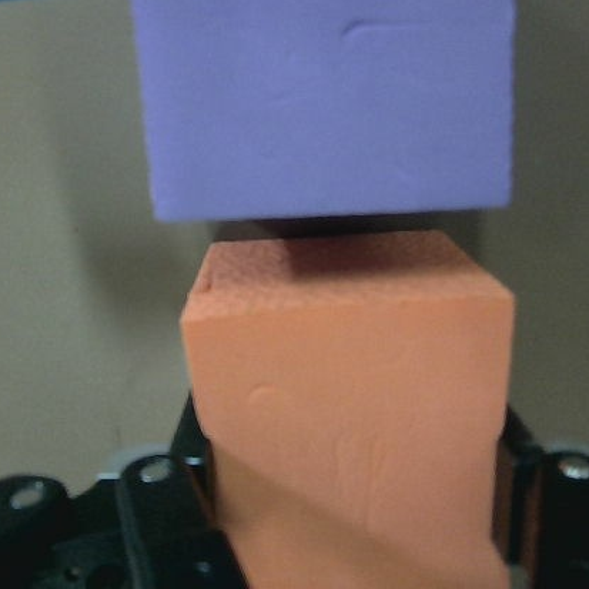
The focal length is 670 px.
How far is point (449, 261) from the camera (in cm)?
13.3
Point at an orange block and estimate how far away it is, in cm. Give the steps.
Location: (348, 357)
Edges: (197, 410), (504, 410)
Apparent size = 504 − 197 = 307 px
Real size ≈ 5.5 cm
Depth = focal length × real size ÷ apparent size = 670 × 5.5 ÷ 307 = 12.0 cm
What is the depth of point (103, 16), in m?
0.163
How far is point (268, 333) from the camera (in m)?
0.114
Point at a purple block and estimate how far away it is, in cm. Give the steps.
Location: (327, 43)
Edges: (139, 62), (511, 62)
Apparent size = 511 − 139 = 372 px
Real size ≈ 6.0 cm
Depth = focal length × real size ÷ apparent size = 670 × 6.0 ÷ 372 = 10.8 cm
